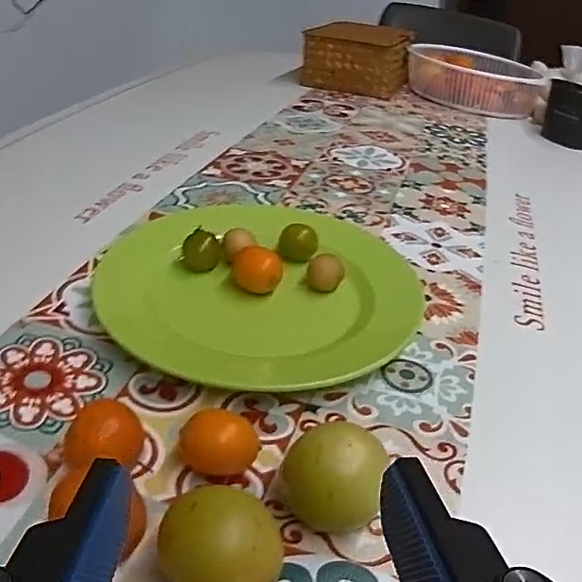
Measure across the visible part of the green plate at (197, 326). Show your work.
Actual size: about 21.3 cm
Edges: (91, 287), (423, 309)
Apparent size = sqrt((423 - 91)^2 + (309 - 287)^2) = 333 px
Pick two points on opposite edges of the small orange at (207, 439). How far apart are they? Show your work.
Actual size: about 3.6 cm
Edges: (182, 431), (256, 456)
Apparent size = sqrt((256 - 182)^2 + (456 - 431)^2) = 78 px
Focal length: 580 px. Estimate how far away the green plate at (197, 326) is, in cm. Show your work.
Distance = focal length * actual size / apparent size = 580 * 21.3 / 333 = 37.1 cm
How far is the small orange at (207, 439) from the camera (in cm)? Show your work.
Distance = focal length * actual size / apparent size = 580 * 3.6 / 78 = 26.8 cm
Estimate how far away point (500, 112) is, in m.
0.870
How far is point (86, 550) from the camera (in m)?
0.091
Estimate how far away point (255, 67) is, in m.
1.031
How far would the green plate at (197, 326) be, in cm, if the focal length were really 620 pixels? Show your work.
Distance = focal length * actual size / apparent size = 620 * 21.3 / 333 = 39.7 cm
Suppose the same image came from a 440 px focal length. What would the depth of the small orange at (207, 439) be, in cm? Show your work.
Distance = focal length * actual size / apparent size = 440 * 3.6 / 78 = 20.3 cm
